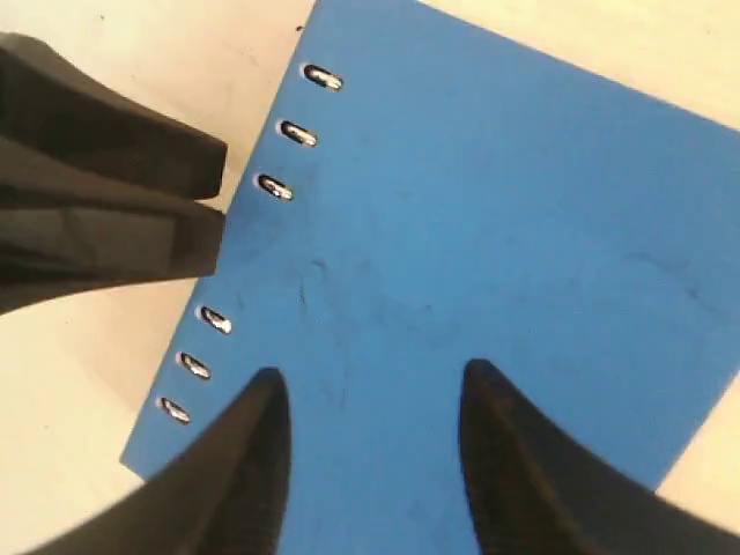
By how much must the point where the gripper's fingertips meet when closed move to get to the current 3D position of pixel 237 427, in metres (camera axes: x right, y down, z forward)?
(-0.022, -0.006, -0.030)

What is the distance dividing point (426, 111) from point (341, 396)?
0.324ft

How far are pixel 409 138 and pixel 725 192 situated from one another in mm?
89

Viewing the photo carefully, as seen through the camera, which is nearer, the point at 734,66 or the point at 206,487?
the point at 206,487

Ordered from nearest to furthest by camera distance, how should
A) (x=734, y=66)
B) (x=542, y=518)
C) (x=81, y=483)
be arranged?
(x=542, y=518) → (x=734, y=66) → (x=81, y=483)

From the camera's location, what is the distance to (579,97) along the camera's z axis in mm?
162

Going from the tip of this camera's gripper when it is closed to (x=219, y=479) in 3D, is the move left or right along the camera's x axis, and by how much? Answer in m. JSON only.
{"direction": "left", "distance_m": 0.021}

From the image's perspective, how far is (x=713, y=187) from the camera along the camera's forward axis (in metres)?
0.148

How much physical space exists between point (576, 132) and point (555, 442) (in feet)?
0.341

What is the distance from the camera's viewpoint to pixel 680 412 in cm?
15.2

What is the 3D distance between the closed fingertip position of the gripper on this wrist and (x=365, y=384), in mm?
72

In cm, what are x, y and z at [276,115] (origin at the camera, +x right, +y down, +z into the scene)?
(-3.3, -5.0, 20.4)

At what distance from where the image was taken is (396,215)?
0.185m

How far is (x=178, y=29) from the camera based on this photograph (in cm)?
22.6

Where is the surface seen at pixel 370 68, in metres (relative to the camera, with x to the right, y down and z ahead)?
(0.001, -0.061, 0.188)

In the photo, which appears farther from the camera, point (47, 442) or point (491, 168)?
point (47, 442)

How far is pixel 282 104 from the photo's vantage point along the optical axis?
20.3 centimetres

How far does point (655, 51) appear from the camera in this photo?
15.6 centimetres

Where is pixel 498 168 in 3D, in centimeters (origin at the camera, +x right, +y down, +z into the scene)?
(3.9, -2.6, 17.1)

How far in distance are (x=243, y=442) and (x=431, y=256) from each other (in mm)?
105

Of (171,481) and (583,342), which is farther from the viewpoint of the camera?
(583,342)

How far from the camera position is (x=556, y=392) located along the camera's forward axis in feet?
0.542

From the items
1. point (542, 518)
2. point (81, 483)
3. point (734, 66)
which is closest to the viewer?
point (542, 518)

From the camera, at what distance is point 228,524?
0.076 m

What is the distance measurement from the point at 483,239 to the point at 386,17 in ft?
0.260

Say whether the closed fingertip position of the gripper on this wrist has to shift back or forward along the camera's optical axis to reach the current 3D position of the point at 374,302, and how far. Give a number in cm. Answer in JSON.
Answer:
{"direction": "forward", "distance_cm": 6.9}

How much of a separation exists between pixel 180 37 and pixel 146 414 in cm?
15.3
